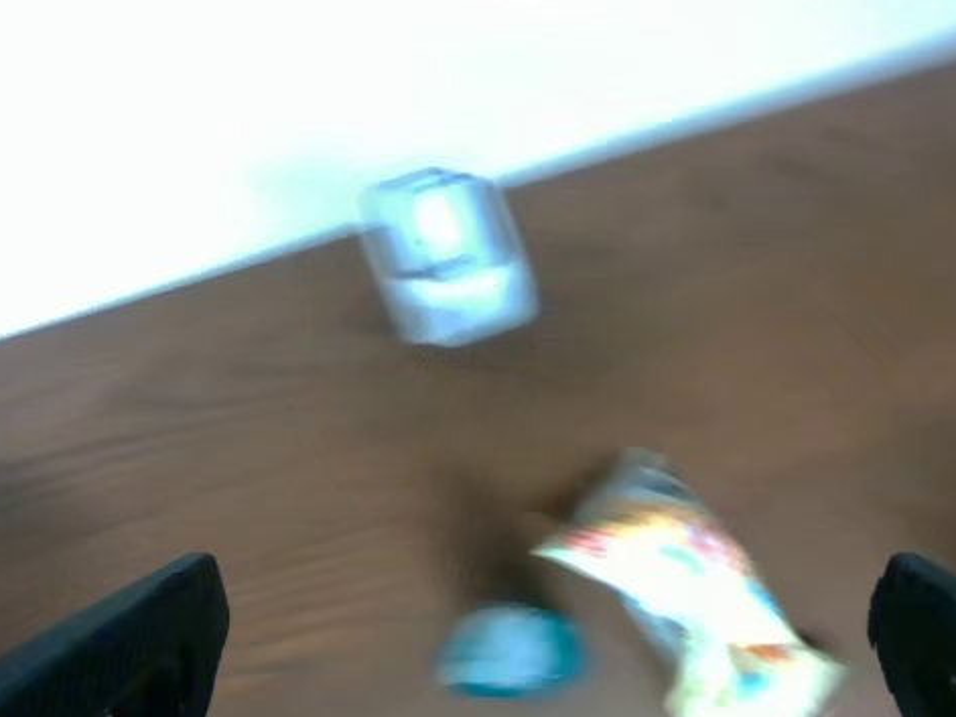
<question>what's the side-to-side gap from the fingers to the snack bag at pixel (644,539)
Measure in inches.</question>
<answer>2.5 right</answer>
<question>remaining TCP advance to the snack bag in inches? Leave out the unit.</question>
<answer>10.3</answer>
